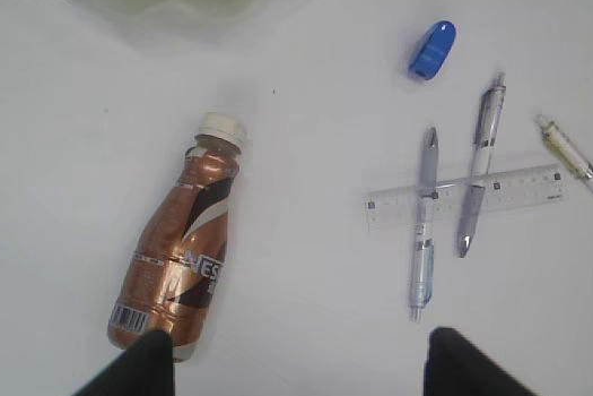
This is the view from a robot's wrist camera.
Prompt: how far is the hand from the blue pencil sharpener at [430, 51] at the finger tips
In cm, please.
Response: 34.3 cm

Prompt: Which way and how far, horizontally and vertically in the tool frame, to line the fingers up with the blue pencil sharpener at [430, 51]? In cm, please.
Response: 9.8 cm right, 4.4 cm up

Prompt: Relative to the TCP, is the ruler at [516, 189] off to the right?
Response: yep

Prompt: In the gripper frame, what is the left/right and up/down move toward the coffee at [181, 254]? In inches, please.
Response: 2.8 in left, 2.7 in down

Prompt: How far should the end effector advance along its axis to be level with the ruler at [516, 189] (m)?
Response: 0.311 m

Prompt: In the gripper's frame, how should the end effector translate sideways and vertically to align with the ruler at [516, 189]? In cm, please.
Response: 17.0 cm right, 5.7 cm down

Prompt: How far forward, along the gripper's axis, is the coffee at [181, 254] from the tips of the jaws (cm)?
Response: 21.3 cm

